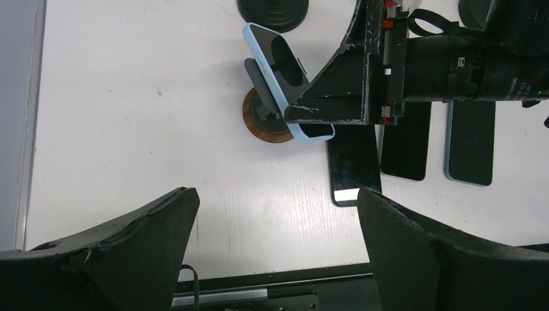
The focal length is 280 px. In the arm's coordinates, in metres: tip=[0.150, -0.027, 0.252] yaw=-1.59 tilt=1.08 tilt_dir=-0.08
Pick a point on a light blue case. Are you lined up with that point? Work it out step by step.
Light blue case: at (300, 136)
Where the gripper would land if lowered vertically: (260, 207)
Error right in the picture ~ 0.033 m
Error up in the picture ~ 0.063 m
Picture right, in the arm's axes = (cos(yaw), sin(yaw)) = (cos(-1.59), sin(-1.59)) = (-0.019, -1.000)
Picture up, in the arm's axes = (-sin(yaw), cos(yaw)) = (1.000, -0.019)
Move = error right * picture right + error up * picture up = 0.033 * (-0.019, -1.000) + 0.063 * (1.000, -0.019) = (0.062, -0.034) m
Target = tip + move = (0.150, -0.027) + (0.062, -0.034) = (0.212, -0.061) m
Length of the move = sqrt(0.062**2 + (-0.034)**2) = 0.071 m
Lined up (within 0.02 m)? 0.071 >= 0.02, so no
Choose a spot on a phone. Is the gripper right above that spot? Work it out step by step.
Phone: at (471, 115)
Where the gripper would land if lowered vertically: (260, 207)
Error right in the picture ~ 0.315 m
Error up in the picture ~ 0.136 m
Picture right, in the arm's axes = (cos(yaw), sin(yaw)) = (cos(-1.59), sin(-1.59)) = (-0.019, -1.000)
Picture up, in the arm's axes = (-sin(yaw), cos(yaw)) = (1.000, -0.019)
Move = error right * picture right + error up * picture up = 0.315 * (-0.019, -1.000) + 0.136 * (1.000, -0.019) = (0.130, -0.318) m
Target = tip + move = (0.150, -0.027) + (0.130, -0.318) = (0.280, -0.345) m
Length of the move = sqrt(0.130**2 + (-0.318)**2) = 0.344 m
Lined up (within 0.02 m)? 0.344 >= 0.02, so no
